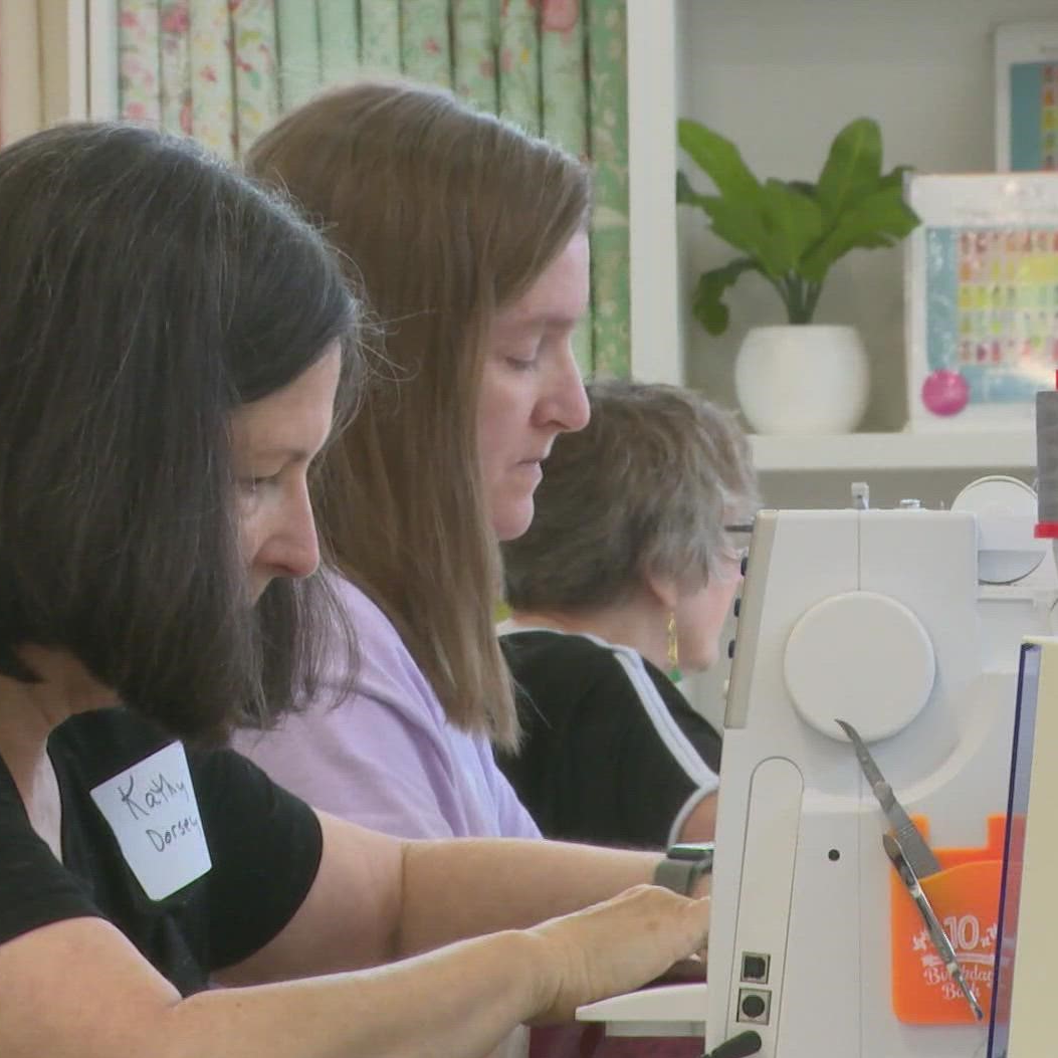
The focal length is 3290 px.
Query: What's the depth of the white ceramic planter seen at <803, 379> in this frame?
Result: 271.8 cm or so.
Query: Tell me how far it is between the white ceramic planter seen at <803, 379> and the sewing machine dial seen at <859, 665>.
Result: Just about 125.2 cm.
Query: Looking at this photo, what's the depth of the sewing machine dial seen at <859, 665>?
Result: Maybe 148.2 cm.
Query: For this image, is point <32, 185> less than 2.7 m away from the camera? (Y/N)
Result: Y
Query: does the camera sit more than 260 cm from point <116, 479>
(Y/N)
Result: N
